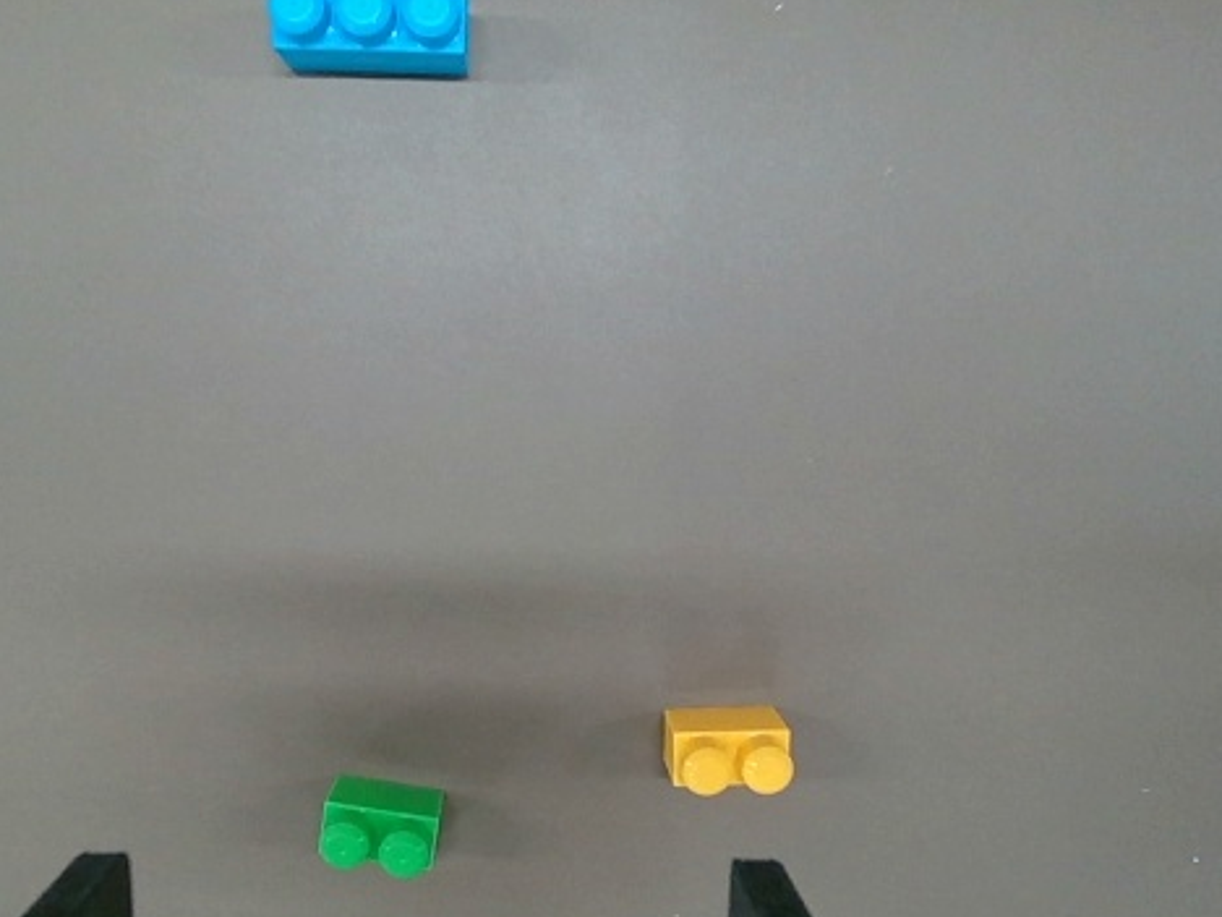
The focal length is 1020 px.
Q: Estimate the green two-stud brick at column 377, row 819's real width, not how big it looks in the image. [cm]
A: 4.2 cm
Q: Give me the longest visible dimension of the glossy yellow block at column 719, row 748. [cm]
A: 6.6 cm
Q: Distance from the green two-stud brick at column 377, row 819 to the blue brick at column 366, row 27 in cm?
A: 40.0 cm
